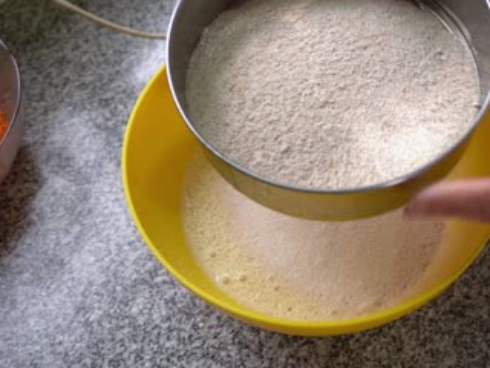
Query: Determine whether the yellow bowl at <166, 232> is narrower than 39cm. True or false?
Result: true
